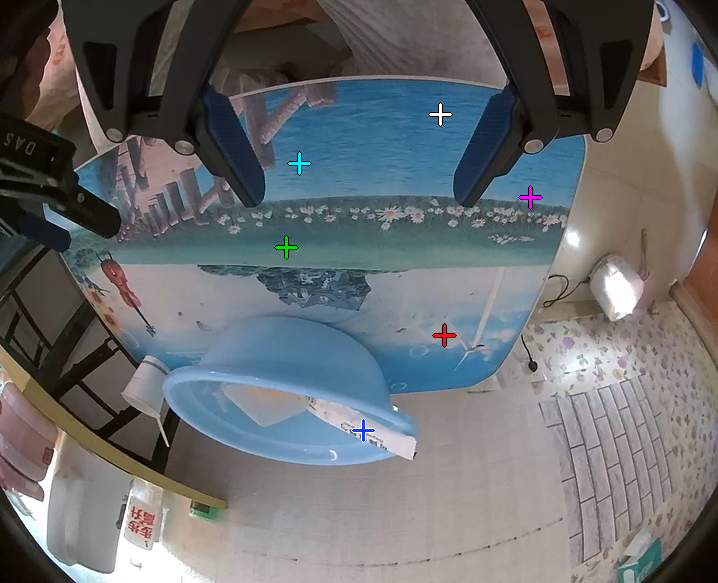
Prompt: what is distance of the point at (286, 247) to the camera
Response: 8.2 inches

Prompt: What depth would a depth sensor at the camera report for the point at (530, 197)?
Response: 6.9 inches

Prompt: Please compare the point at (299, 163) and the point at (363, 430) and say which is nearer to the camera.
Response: The point at (299, 163)

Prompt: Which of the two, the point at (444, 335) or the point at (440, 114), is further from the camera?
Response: The point at (444, 335)

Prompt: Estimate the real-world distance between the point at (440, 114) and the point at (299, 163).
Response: 3.8 inches

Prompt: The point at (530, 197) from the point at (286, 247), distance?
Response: 7.6 inches

